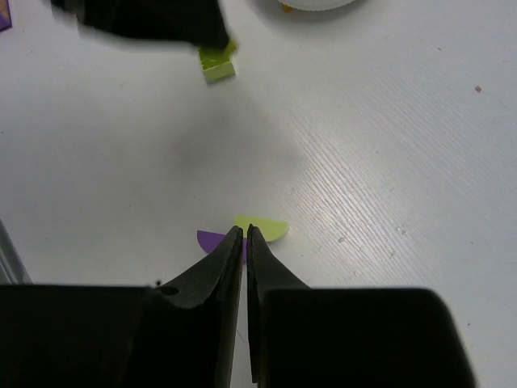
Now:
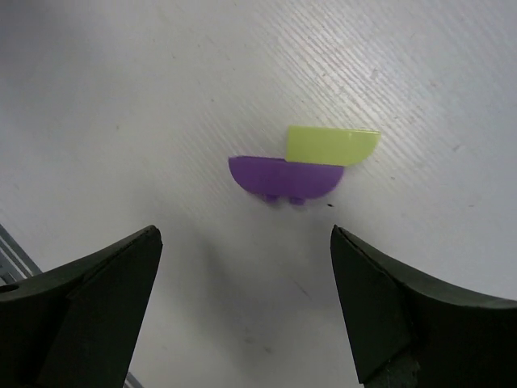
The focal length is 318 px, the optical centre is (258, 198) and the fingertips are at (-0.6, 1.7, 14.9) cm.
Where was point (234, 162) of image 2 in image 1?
[200, 233]
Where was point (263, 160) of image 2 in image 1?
[218, 233]
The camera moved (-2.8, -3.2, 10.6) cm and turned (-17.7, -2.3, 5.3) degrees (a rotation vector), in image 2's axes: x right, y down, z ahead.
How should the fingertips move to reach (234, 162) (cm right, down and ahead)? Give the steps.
Same point in image 1: (200, 233)
Lens distortion: small
Corrected for the turn = (200, 233) rotated by (17.7, 2.3, -5.3) degrees = (211, 139)
Shift in x = 211 - 234 = -23 px
Pixels from centre = 211 - 258 = -47 px
Depth = (focal length × move right - pixels from centre × move ahead) / shift = (318 × (-2.8) - (-47) × 10.6) / (-23) = (-890.4 - (-498.2)) / (-23) = -392.2 / (-23) = 17.1 cm
Right of the camera = (x - centre x) × depth / focal length = (234 - 258) × 17.1 / 318 = -1.3 cm
Down from the camera = (y - centre y) × depth / focal length = (162 - 198) × 17.1 / 318 = -1.9 cm
Offset = (right, down, depth) - fingertips = (-1.3, -1.9, 17.1) - (-0.6, 1.7, 14.9) = (-0.7, -3.6, 2.2) cm
Between the fingers? no
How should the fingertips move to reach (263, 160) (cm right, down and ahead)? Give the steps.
Same point in image 1: (218, 233)
Lens distortion: small
Corrected for the turn = (218, 233) rotated by (17.7, 2.3, -5.3) degrees = (229, 137)
Shift in x = 229 - 263 = -34 px
Pixels from centre = 229 - 258 = -29 px
Depth = (focal length × move right - pixels from centre × move ahead) / shift = (318 × (-2.8) - (-29) × 10.6) / (-34) = (-890.4 - (-307.4)) / (-34) = -583 / (-34) = 17.1 cm
Right of the camera = (x - centre x) × depth / focal length = (263 - 258) × 17.1 / 318 = 0.3 cm
Down from the camera = (y - centre y) × depth / focal length = (160 - 198) × 17.1 / 318 = -2.0 cm
Offset = (right, down, depth) - fingertips = (0.3, -2.0, 17.1) - (-0.6, 1.7, 14.9) = (0.9, -3.7, 2.2) cm
Between the fingers? no
